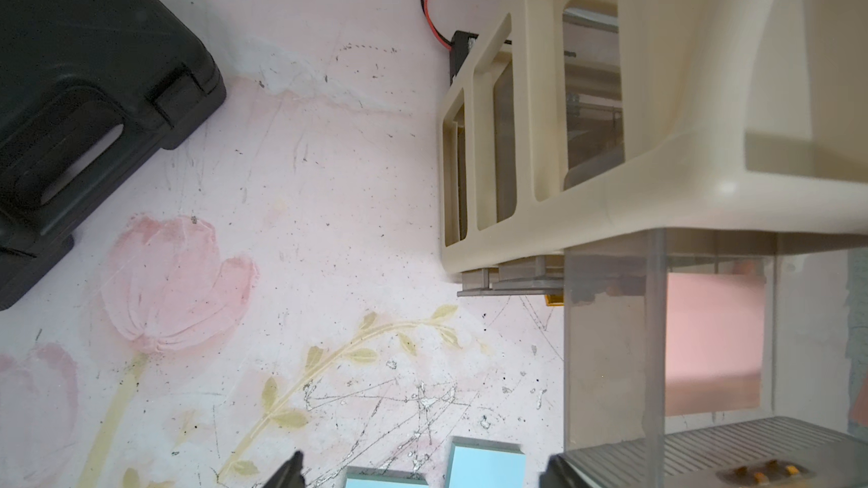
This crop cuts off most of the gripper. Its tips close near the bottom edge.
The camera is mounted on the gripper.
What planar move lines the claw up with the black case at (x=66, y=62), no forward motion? Left 226 mm, up 108 mm.
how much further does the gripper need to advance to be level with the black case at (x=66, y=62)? 190 mm.
